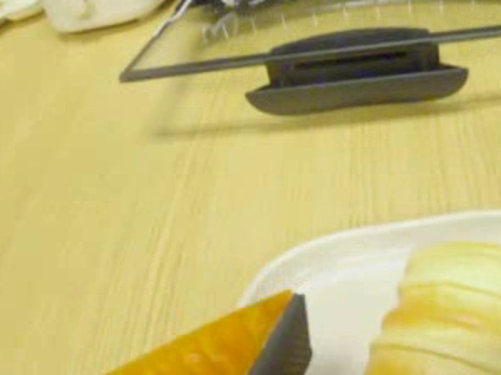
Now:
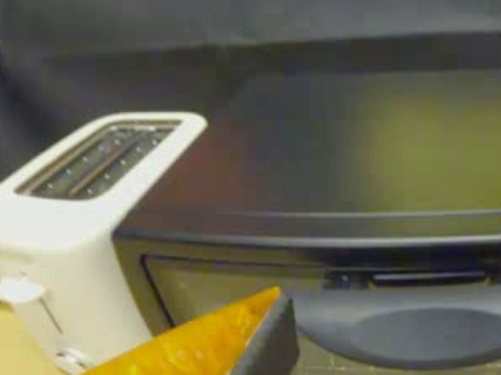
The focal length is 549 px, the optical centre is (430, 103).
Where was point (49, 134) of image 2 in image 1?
out of view
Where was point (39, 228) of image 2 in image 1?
out of view
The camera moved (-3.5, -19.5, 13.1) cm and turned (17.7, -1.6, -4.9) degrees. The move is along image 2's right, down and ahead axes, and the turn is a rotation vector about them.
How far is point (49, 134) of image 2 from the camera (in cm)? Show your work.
Match in image 1: out of view, so can't triangulate
Depth by eye ≈ 59.3 cm
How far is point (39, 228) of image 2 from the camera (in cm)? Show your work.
Match in image 1: out of view, so can't triangulate
Depth by eye ≈ 23.4 cm
